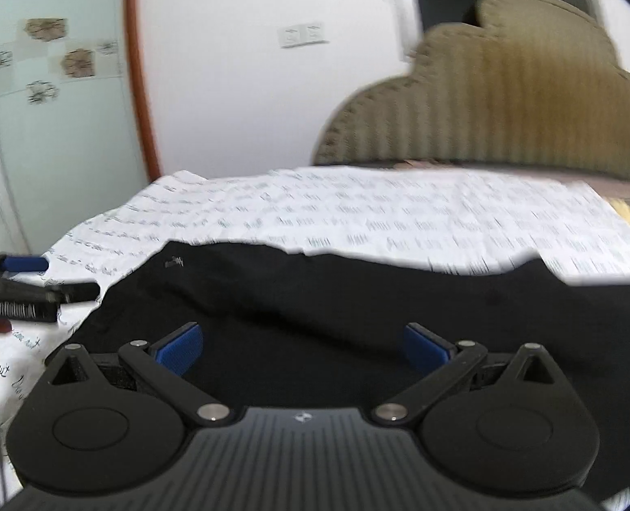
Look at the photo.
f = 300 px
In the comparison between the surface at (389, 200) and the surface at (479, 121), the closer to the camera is the surface at (389, 200).
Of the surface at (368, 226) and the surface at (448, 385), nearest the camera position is the surface at (448, 385).
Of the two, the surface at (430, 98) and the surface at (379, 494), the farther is the surface at (430, 98).
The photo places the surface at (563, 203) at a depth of 465mm.
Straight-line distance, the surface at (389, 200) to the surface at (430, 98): 623mm.
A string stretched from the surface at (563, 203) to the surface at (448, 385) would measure 642mm.
